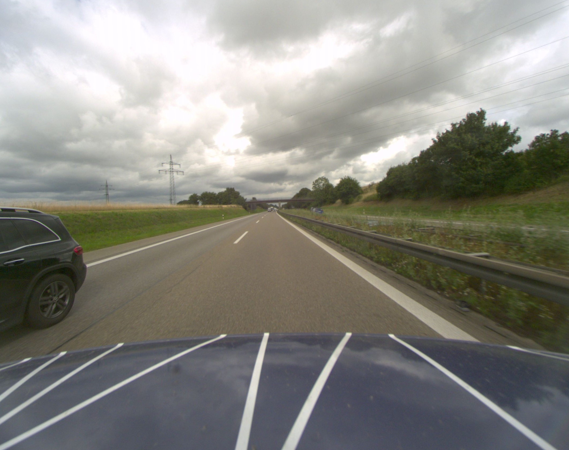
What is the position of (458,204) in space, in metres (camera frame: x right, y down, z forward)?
(18.73, -2.34, 28.02)

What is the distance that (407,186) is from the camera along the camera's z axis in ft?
124

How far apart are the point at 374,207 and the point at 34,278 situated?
162ft

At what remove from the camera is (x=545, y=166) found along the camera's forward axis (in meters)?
20.7

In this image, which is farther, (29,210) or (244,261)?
(29,210)

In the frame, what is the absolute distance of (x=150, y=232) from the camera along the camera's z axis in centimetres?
1921

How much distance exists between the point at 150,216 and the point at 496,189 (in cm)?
3373

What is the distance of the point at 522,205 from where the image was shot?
20.8 m

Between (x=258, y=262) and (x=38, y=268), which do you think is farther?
(x=258, y=262)

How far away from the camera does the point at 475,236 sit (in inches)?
256

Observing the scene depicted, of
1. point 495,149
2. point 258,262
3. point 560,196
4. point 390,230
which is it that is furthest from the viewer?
point 495,149

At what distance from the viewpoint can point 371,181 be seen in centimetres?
7508

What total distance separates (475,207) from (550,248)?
24.9 m

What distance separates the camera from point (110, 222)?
16.6 meters

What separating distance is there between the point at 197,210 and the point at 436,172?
34.4 m

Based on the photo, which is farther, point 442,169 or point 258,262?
point 442,169

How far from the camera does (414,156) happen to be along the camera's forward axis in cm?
3608

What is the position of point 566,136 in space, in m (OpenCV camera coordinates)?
(21.50, -6.83, 20.07)

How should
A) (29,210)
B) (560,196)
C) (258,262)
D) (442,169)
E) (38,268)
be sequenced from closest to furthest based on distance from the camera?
(38,268), (258,262), (29,210), (560,196), (442,169)

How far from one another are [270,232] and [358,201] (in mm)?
50173

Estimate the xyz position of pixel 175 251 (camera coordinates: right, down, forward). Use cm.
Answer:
(-470, 111, 1009)

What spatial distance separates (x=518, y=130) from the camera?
23.5 metres

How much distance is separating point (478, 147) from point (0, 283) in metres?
32.9
